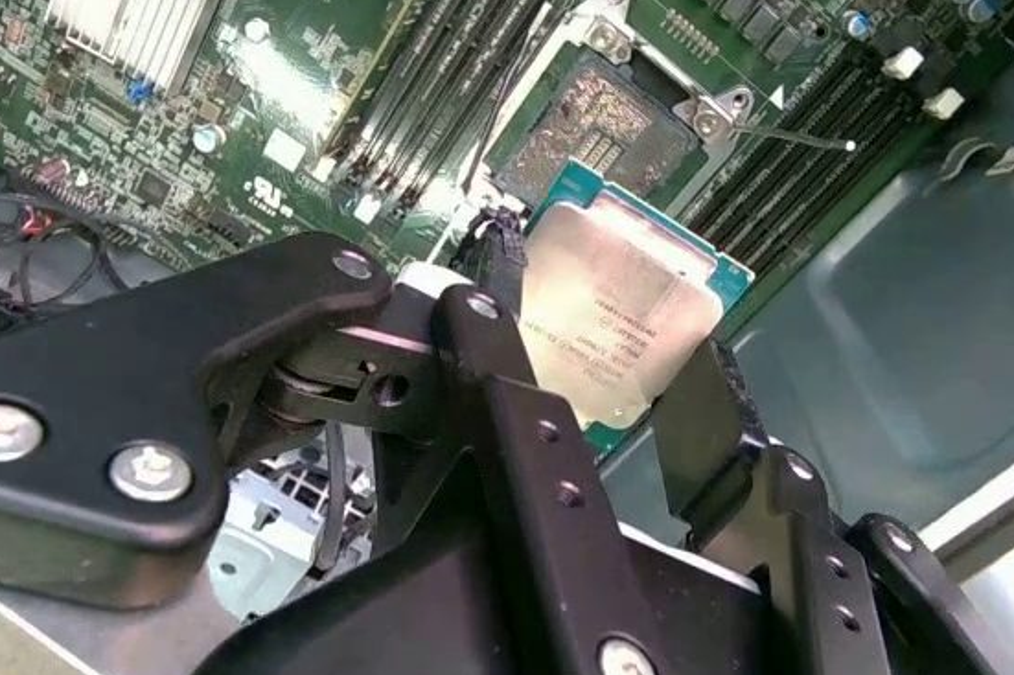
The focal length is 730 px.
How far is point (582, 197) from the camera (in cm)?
14.3
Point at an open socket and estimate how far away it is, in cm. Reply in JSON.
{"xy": [597, 133], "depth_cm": 26.3}
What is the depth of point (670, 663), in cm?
6.7
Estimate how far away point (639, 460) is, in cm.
31.9
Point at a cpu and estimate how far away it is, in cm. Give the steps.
Location: (628, 300)
Opposite edges: (526, 239), (680, 367)
Span in the image = √((680 - 526)² + (367 - 239)²) = 200 px
Actual span ≈ 4.4 cm
Depth = focal length × actual span / span in the image = 730 × 4.4 / 200 = 16.1 cm
